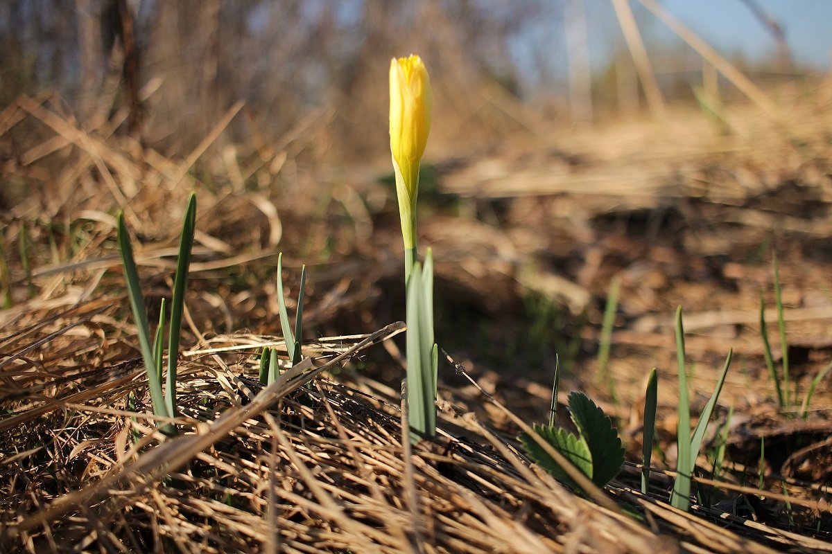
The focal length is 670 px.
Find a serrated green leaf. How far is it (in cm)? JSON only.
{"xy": [598, 438], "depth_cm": 31.8}
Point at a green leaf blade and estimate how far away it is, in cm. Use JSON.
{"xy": [140, 317], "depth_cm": 30.2}
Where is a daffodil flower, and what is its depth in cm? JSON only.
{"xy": [408, 138], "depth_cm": 30.0}
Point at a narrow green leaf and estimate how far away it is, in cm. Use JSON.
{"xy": [179, 300], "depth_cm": 30.9}
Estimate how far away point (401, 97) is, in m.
0.292
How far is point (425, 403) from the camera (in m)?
0.303
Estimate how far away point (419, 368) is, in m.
0.293
